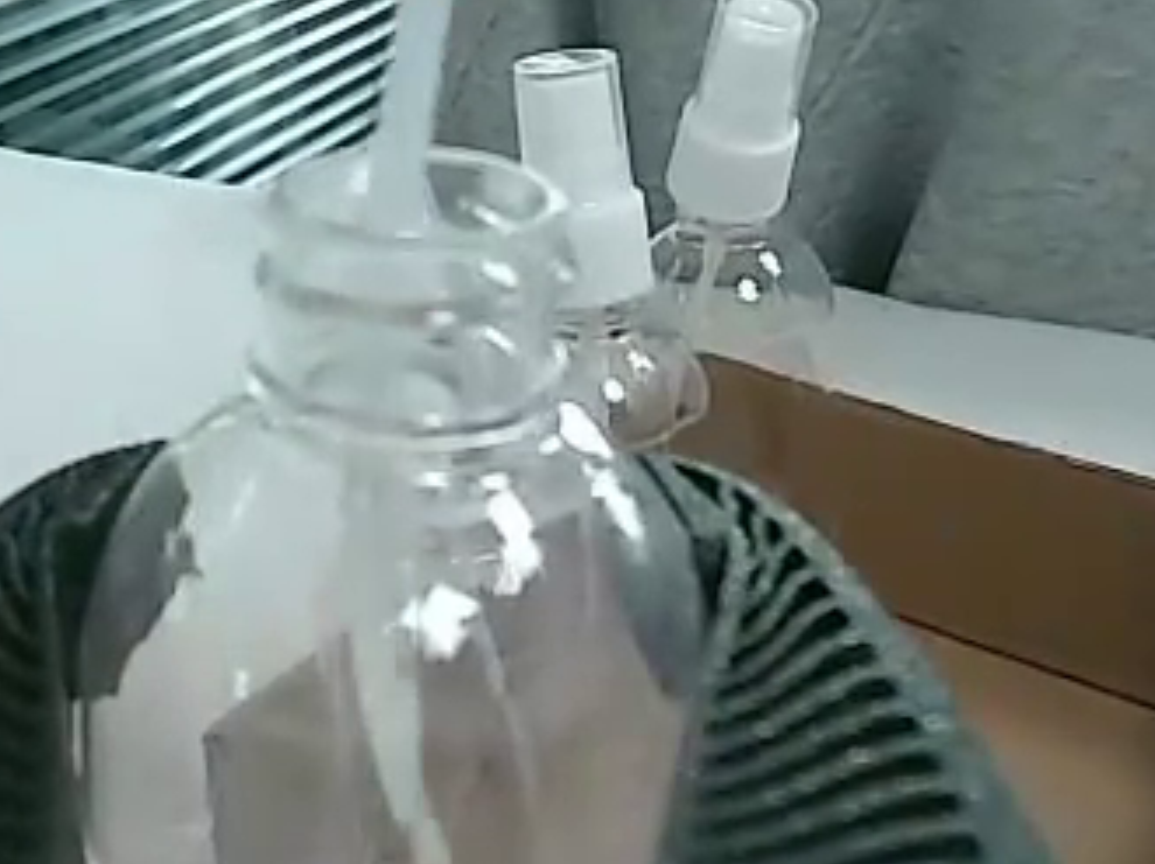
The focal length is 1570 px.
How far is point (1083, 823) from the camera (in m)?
0.289
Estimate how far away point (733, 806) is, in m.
0.087
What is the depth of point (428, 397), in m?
0.104
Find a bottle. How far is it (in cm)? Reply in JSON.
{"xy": [390, 641], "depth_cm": 10.5}
